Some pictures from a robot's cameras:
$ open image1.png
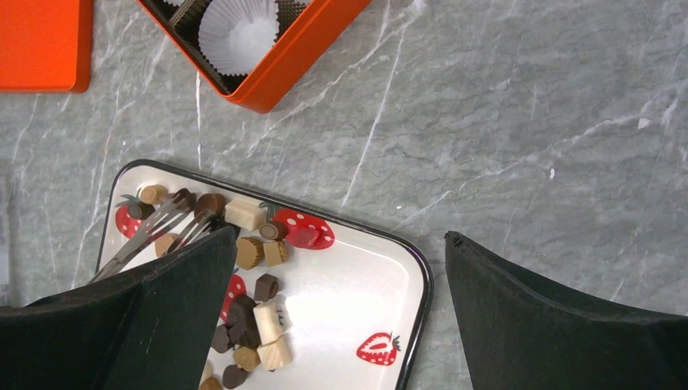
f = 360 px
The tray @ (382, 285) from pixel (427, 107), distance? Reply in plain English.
Best guess: 6.5 inches.

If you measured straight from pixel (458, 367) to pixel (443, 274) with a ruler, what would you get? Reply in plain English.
It comes to 3.3 inches.

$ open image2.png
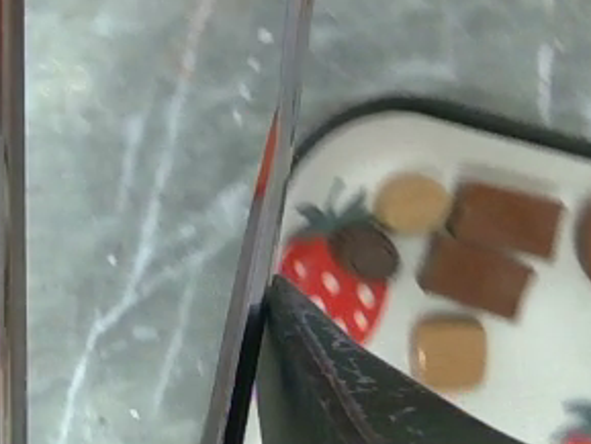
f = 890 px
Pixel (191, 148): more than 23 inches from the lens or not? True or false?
False.

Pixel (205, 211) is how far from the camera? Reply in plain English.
About 12.4 inches.

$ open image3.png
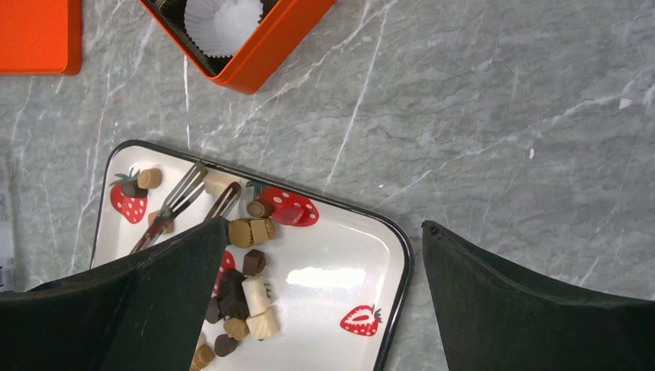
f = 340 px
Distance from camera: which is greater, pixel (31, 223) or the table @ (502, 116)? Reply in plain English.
It's pixel (31, 223).

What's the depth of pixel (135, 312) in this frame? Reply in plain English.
The depth is 3.3 inches.

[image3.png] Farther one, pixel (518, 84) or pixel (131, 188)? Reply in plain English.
Pixel (131, 188).

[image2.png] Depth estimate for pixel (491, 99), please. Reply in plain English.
12.9 inches from the camera.

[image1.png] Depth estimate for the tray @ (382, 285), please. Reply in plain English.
The camera is 12.8 inches from the tray @ (382, 285).

